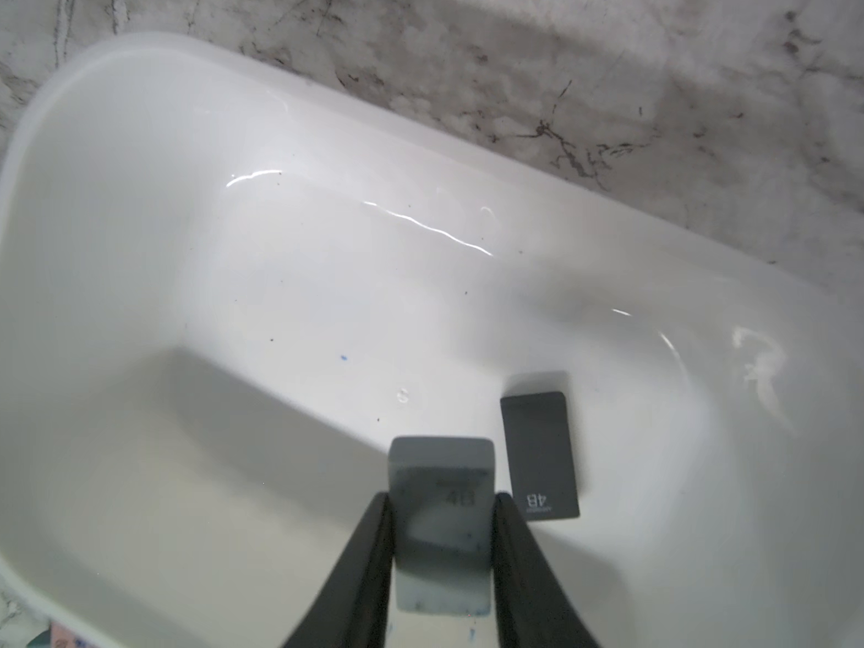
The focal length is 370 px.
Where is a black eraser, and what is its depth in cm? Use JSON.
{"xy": [537, 412], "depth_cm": 14.1}
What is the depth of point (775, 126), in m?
0.138
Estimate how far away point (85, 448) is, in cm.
14.0
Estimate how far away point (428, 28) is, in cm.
15.4
